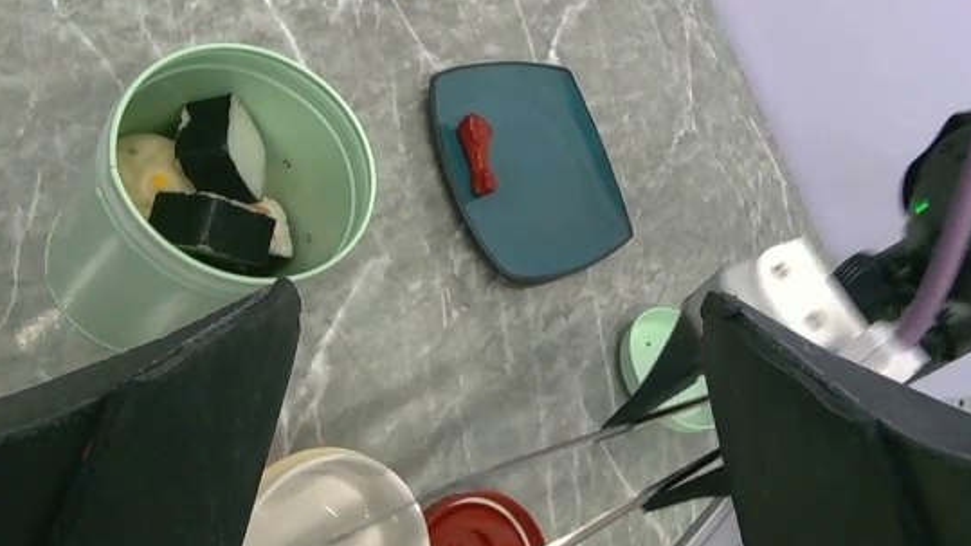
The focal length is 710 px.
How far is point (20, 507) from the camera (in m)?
0.070
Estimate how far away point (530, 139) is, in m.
0.602
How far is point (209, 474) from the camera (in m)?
0.110
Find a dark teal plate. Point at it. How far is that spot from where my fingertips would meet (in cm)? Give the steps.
Where the fingertips would meet: at (497, 304), depth ≈ 14.9 cm
Dark teal plate: at (553, 220), depth ≈ 58.8 cm
Ahead = object depth - fingertip depth = 58.8 - 14.9 = 43.9 cm
Right of the fingertips ≈ 3.0 cm
Down from the fingertips ≈ -1.8 cm
Total distance = √(ahead² + right² + down²) = √(43.9² + 3.0² + (-1.8)²) = 44.0 cm
